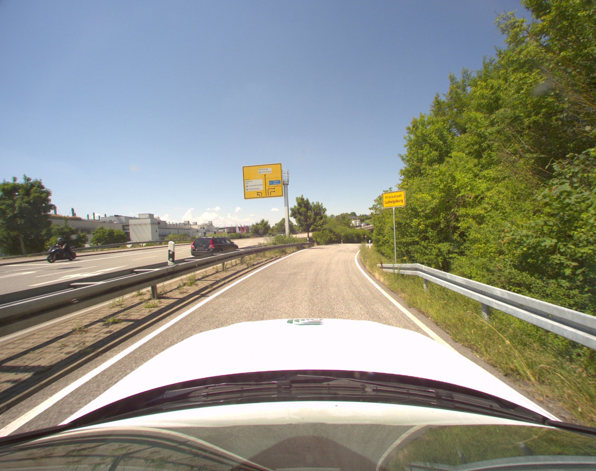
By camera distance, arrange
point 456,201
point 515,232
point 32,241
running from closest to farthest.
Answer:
point 515,232
point 456,201
point 32,241

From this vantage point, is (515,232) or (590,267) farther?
(515,232)

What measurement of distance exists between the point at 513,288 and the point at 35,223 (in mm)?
35234

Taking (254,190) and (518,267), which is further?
(254,190)

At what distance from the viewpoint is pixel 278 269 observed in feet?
33.0

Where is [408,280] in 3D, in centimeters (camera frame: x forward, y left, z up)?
(608, -291, -124)

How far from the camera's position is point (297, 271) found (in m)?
9.51

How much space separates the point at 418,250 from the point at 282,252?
11050 millimetres

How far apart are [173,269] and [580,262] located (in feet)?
23.2

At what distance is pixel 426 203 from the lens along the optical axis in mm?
8147

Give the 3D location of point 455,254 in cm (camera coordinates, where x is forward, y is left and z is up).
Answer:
(763, -525, -67)

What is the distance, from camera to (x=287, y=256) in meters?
15.9

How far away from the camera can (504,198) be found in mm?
5957

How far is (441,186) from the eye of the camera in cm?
776

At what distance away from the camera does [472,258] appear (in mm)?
5453

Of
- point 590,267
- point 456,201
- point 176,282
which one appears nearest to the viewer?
point 590,267

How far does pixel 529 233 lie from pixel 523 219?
35.9 inches

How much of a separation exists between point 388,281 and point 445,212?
3562 mm

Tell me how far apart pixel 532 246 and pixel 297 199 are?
1259 inches

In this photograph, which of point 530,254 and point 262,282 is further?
point 262,282

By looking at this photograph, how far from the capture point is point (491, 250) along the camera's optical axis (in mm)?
5105

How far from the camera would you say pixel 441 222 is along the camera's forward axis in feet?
26.2

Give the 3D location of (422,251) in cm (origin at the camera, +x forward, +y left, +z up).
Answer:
(827, -445, -61)
